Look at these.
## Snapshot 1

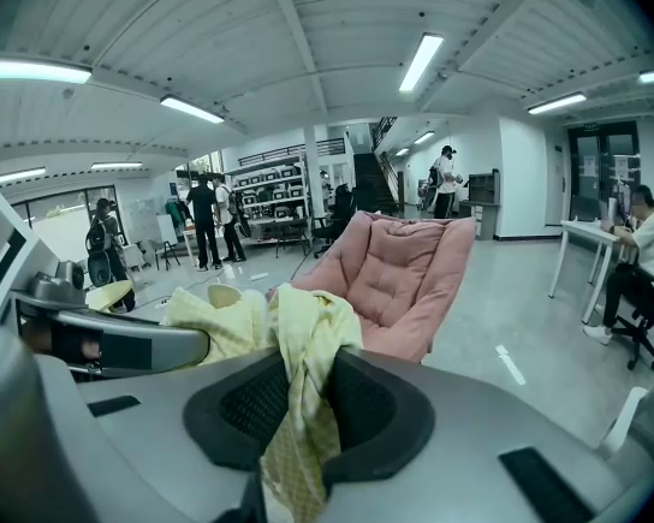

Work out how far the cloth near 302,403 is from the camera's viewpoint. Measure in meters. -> About 0.09 meters
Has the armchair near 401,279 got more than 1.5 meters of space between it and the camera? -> No
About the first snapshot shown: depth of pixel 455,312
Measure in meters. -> About 1.36 meters
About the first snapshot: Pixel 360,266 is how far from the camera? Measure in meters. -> About 0.94 meters
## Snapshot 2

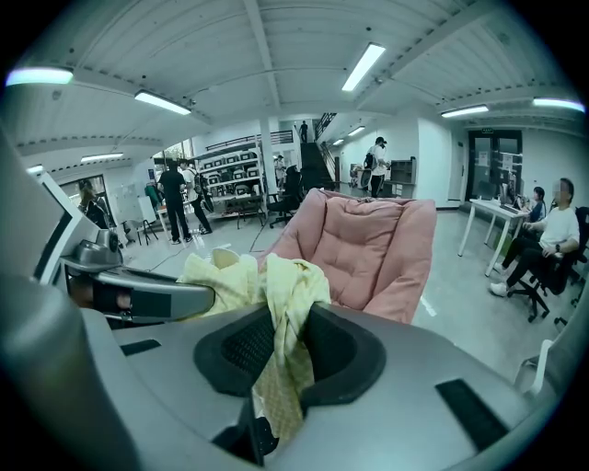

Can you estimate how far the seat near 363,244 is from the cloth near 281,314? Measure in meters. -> About 0.60 meters
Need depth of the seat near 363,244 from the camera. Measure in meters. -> About 0.59 meters
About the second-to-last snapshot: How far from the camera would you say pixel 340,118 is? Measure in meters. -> About 3.22 meters
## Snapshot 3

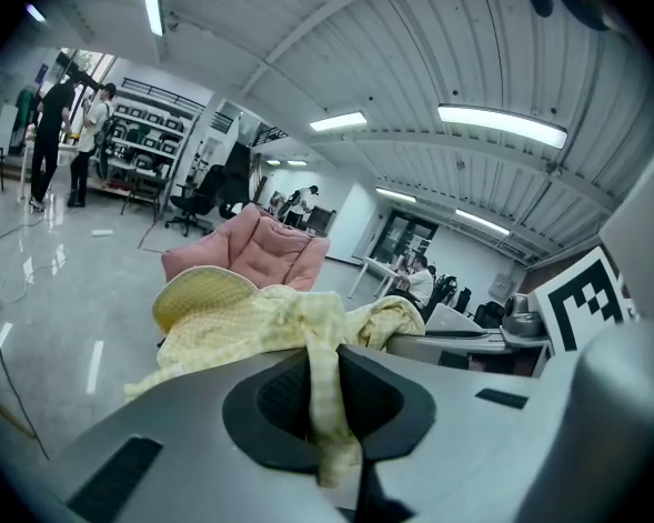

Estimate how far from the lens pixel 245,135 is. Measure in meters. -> About 4.28 meters
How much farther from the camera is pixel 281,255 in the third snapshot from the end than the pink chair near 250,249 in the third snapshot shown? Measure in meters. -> 2.24 meters
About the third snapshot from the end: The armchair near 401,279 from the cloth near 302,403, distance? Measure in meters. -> About 0.76 meters
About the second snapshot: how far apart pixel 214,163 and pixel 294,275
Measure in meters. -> About 3.94 meters
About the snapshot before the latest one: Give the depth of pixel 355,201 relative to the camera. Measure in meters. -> About 0.63 meters
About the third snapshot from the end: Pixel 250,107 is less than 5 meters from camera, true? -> Yes
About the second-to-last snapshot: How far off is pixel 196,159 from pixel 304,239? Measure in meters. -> About 3.89 meters
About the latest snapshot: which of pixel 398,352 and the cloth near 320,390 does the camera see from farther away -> Pixel 398,352
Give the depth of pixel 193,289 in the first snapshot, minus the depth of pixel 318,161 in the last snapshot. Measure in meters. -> -2.50 meters
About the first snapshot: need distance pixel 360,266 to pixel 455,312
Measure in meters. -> About 1.09 meters
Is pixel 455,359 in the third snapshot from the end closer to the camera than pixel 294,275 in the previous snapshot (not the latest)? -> No
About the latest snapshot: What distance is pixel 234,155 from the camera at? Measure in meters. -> About 4.51 meters
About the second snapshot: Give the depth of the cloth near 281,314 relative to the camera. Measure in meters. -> About 0.09 meters
